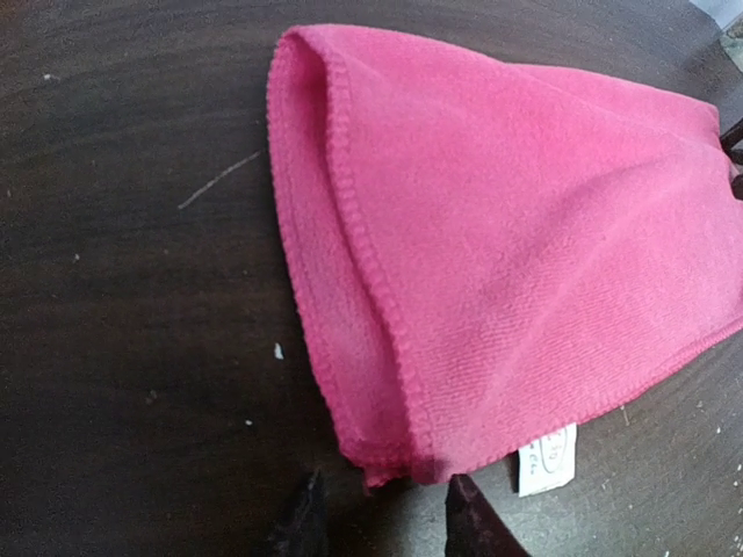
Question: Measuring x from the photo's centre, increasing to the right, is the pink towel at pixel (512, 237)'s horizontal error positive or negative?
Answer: Positive.

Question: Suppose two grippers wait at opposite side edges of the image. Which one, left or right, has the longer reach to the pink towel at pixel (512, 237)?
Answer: Left.

